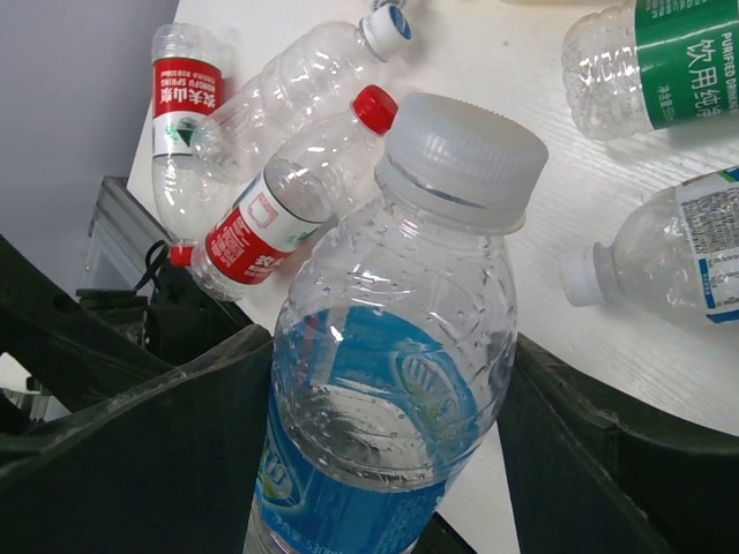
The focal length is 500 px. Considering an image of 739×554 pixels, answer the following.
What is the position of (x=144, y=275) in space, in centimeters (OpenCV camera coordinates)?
(-25.5, -0.2, 57.7)

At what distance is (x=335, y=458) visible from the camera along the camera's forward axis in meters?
0.117

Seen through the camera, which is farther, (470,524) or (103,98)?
(103,98)

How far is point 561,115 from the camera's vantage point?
0.970 ft

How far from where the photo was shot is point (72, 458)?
0.056 metres

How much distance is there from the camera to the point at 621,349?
0.903ft

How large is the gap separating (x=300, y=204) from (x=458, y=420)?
0.281 metres

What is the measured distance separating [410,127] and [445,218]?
0.021 m

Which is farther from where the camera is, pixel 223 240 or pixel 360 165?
pixel 223 240

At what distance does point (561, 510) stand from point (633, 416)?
0.87 inches

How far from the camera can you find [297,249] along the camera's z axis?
1.445 ft

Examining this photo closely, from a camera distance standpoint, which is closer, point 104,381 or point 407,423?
point 407,423

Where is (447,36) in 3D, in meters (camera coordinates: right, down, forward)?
(0.055, -0.169, 0.346)

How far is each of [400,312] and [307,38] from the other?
1.015 feet

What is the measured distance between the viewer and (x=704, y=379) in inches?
9.82

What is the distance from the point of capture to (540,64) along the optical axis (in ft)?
0.996

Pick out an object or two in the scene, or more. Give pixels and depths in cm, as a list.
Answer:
- green-labelled bottle (702, 46): 19.8 cm

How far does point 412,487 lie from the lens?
11.9 cm
